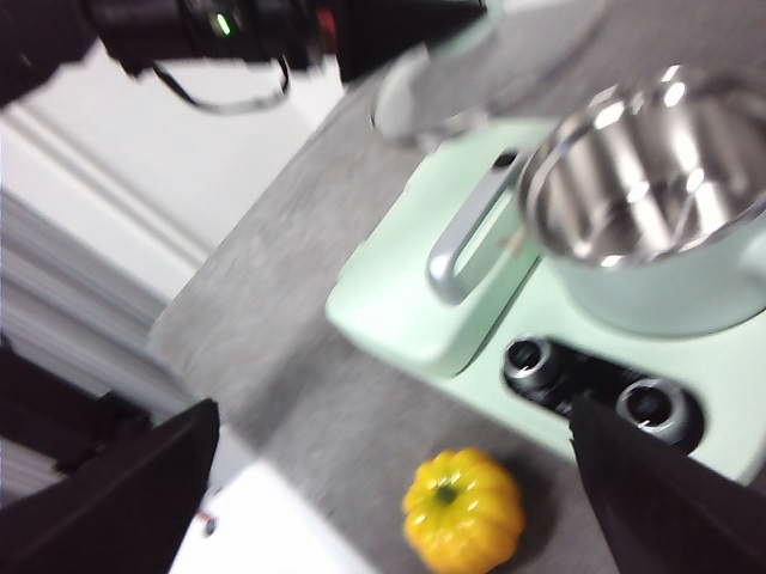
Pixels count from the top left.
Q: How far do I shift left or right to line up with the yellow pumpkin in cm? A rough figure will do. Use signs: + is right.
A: 4
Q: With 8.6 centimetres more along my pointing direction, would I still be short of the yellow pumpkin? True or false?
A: True
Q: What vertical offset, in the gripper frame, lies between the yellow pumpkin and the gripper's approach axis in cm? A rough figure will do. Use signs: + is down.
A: 19
